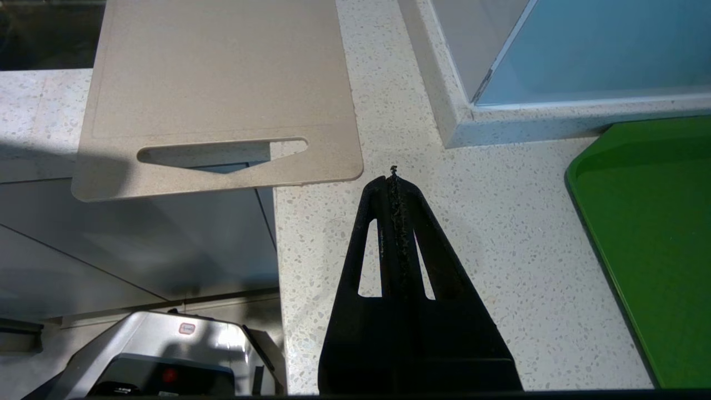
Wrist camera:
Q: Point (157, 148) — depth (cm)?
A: Point (157, 148) sits about 32.5 centimetres away.
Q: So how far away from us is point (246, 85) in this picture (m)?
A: 0.354 metres, roughly.
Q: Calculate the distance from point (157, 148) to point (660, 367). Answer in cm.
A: They're about 47.2 centimetres apart.
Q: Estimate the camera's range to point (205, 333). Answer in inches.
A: 35.7 inches.
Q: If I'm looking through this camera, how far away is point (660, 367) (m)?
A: It's roughly 0.295 metres from the lens.
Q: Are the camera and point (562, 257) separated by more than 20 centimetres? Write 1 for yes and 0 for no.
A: 1
